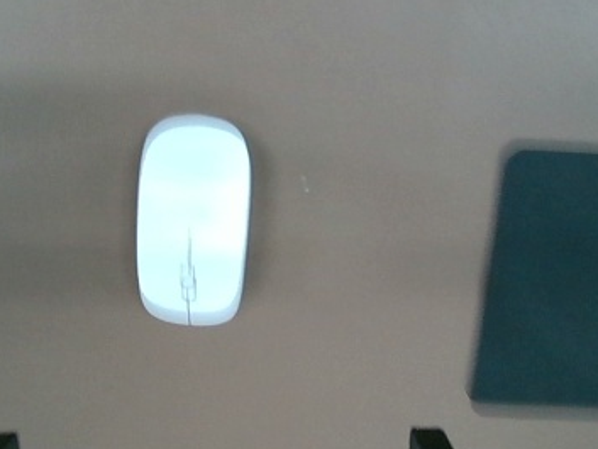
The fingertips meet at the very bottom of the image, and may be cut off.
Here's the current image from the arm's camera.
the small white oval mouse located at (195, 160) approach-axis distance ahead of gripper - 0.189 m
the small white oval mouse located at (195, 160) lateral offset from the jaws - 0.024 m left
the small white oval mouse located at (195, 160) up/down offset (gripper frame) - 0.064 m up
